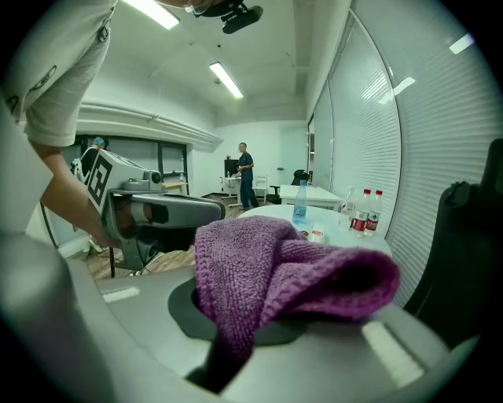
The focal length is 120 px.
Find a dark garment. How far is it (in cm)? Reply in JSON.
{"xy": [248, 197], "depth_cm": 297.7}
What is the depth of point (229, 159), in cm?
336.9
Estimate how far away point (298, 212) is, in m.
0.608
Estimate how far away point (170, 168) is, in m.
2.932
